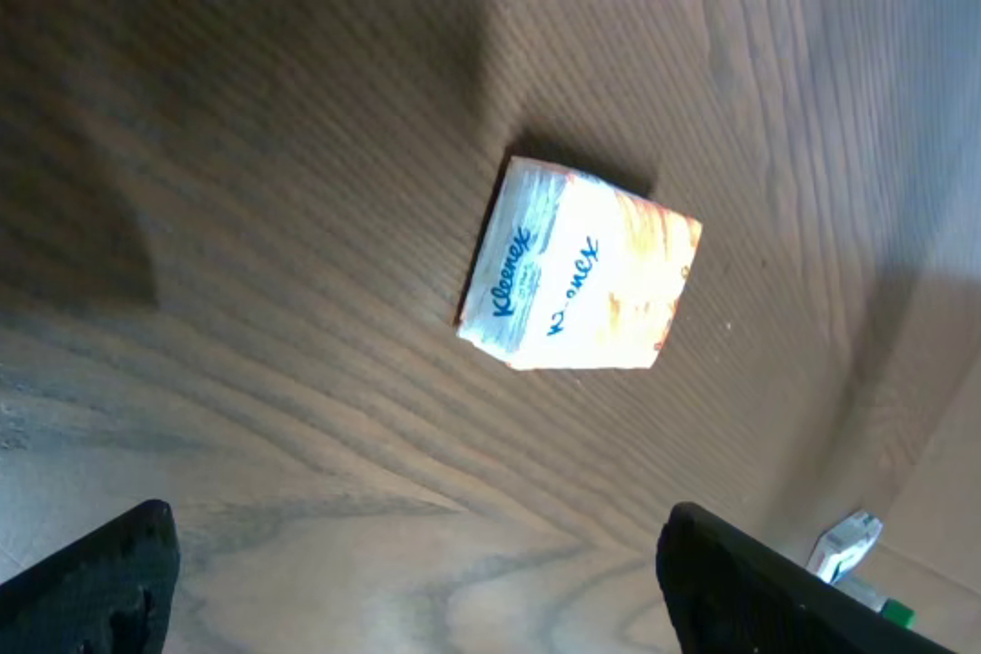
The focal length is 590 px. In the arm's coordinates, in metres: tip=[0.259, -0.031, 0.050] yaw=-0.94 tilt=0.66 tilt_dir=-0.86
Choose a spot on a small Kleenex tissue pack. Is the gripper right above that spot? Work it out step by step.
Small Kleenex tissue pack: pixel (585, 253)
Going straight down, the gripper lands at: (248, 382)
Error right in the picture ≈ 0.082 m
Error up in the picture ≈ 0.026 m
Picture right, in the arm's axes = (cos(yaw), sin(yaw)) = (cos(-0.94), sin(-0.94)) = (0.590, -0.808)
Picture up, in the arm's axes = (-sin(yaw), cos(yaw)) = (0.808, 0.590)
Move = error right × picture right + error up × picture up = 0.082 × (0.590, -0.808) + 0.026 × (0.808, 0.590) = (0.069, -0.051) m
New position = tip + move = (0.259, -0.031) + (0.069, -0.051) = (0.328, -0.082) m
Length of the move = √(0.069² + (-0.051)²) = 0.086 m
Lined up (within 0.02 m)? 0.086 ≥ 0.02, so no
